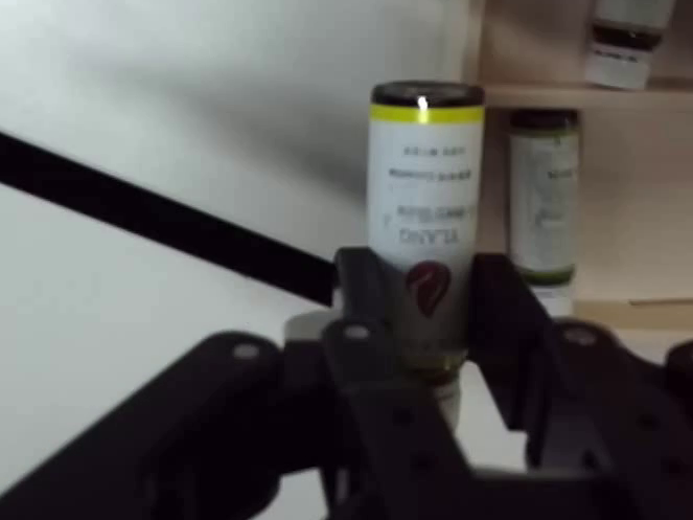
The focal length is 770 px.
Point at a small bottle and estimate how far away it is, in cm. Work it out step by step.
Location: (424, 181)
Opposite edges: (368, 230), (476, 237)
Span in pixels = sqrt((476 - 368)^2 + (237 - 230)^2) = 108 px
True span: about 2.3 cm
Depth = focal length * true span / span in pixels = 770 * 2.3 / 108 = 16.4 cm
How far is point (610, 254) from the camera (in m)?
0.309
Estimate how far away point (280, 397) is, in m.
0.118
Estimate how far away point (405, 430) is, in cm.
9.5
